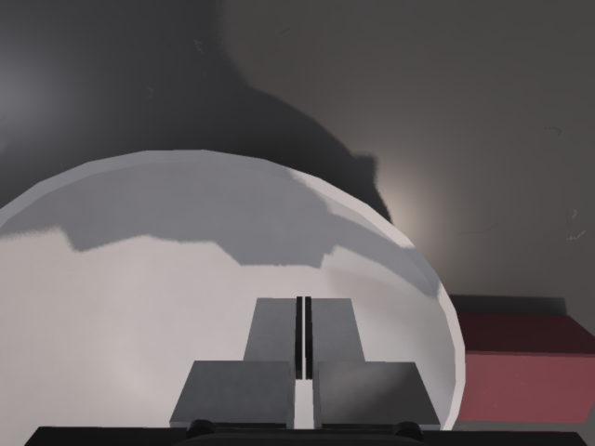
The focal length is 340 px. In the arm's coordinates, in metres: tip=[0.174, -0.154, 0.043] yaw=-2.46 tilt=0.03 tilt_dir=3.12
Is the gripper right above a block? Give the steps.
Block: pixel (526, 368)
Spot straight below the gripper: (302, 273)
Offset right in the picture ≈ 0.083 m
Offset up in the picture ≈ -0.030 m
Picture right, in the arm's axes = (cos(yaw), sin(yaw)) = (cos(-2.46), sin(-2.46)) = (-0.777, -0.630)
Picture up, in the arm's axes = (-sin(yaw), cos(yaw)) = (0.630, -0.777)
Move = offset right × picture right + offset up × picture up = 0.083 × (-0.777, -0.630) + (-0.030) × (0.630, -0.777) = (-0.083, -0.029) m
Target = tip + move = (0.174, -0.154) + (-0.083, -0.029) = (0.091, -0.183) m
Length of the move = √((-0.083)² + (-0.029)²) = 0.088 m
Lined up (within 0.02 m)? 0.088 ≥ 0.02, so no
